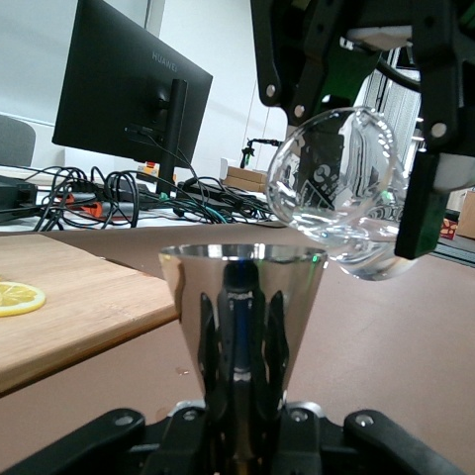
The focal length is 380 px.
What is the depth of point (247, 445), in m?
0.100
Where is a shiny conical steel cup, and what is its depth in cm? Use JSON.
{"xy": [243, 296], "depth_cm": 8.8}
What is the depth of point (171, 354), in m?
0.298
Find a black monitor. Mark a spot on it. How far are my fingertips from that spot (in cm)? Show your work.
Where the fingertips would meet: at (252, 386), depth ≈ 16.4 cm
Black monitor: at (133, 99), depth ≈ 97.2 cm
Ahead = object depth - fingertip depth = 97.2 - 16.4 = 80.8 cm
Right of the fingertips ≈ -35.7 cm
Down from the fingertips ≈ -42.6 cm
Straight-line distance = sqrt(ahead^2 + right^2 + down^2) = sqrt(80.8^2 + (-35.7)^2 + (-42.6)^2) = 98.1 cm
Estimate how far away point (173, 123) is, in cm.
104.7
